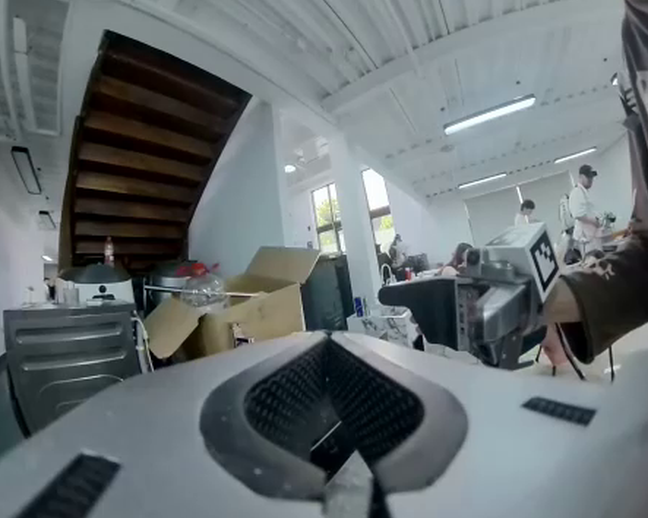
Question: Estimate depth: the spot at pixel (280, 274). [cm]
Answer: 142.6

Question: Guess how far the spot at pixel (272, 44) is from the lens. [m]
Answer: 1.210

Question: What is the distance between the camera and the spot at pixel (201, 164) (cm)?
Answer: 194.5

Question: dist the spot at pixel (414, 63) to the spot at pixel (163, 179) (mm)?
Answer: 2562

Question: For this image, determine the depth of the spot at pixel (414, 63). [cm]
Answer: 131.5

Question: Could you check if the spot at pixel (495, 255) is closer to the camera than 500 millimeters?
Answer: yes

